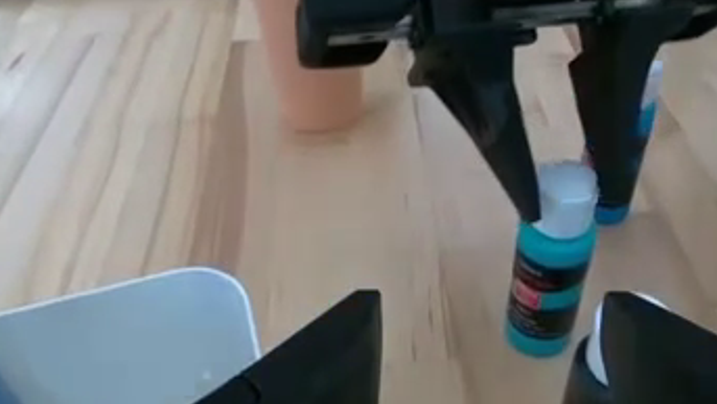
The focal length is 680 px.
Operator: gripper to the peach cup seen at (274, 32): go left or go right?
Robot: left
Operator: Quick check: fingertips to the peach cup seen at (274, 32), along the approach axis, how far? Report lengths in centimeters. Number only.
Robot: 33
